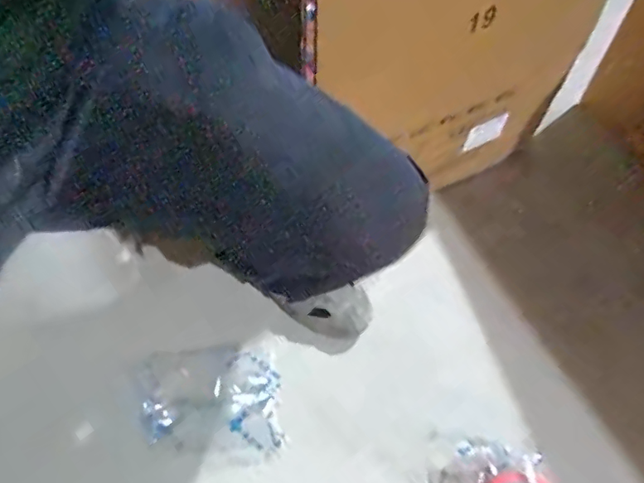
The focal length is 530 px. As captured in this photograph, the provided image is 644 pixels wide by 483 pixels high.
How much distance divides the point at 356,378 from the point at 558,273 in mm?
380

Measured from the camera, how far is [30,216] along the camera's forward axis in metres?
0.399

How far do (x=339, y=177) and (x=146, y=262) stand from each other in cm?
42.8

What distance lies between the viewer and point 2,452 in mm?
615

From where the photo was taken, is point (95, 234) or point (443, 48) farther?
point (95, 234)

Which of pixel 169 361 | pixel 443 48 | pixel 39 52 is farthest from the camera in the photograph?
pixel 169 361

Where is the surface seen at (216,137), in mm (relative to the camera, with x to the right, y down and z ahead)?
(-82, -80, 405)

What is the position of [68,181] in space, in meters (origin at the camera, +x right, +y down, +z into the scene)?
(-0.198, -0.047, 0.401)

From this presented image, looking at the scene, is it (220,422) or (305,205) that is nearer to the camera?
(305,205)

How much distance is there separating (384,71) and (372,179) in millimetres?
352

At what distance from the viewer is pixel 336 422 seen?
2.267 feet

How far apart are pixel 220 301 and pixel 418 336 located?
0.926 ft

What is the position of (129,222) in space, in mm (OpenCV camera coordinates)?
(-154, -15, 414)

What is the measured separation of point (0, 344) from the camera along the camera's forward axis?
2.136 ft

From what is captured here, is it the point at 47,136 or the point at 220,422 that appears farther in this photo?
the point at 220,422

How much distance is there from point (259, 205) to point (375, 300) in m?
0.399

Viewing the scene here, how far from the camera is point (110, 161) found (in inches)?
15.90

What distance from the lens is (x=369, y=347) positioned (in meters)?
0.739

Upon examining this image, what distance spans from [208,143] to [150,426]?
0.427 metres

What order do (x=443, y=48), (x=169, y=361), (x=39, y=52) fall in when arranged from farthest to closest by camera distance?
(x=169, y=361) > (x=443, y=48) > (x=39, y=52)

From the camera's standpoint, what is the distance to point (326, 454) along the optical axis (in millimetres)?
668

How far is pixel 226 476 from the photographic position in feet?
2.109

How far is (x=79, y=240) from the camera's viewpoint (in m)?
0.703
